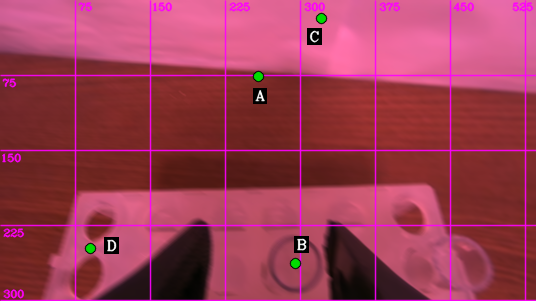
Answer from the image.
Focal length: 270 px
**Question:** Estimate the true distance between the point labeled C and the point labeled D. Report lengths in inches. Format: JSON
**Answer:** {"value_in": 8.9}

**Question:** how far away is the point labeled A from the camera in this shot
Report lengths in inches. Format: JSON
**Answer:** {"value_in": 11.2}

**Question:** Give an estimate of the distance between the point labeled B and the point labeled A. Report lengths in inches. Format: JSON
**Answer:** {"value_in": 8.2}

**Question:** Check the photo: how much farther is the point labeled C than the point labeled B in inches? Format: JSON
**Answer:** {"value_in": 4.0}

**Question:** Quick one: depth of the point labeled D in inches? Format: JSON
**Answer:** {"value_in": 4.9}

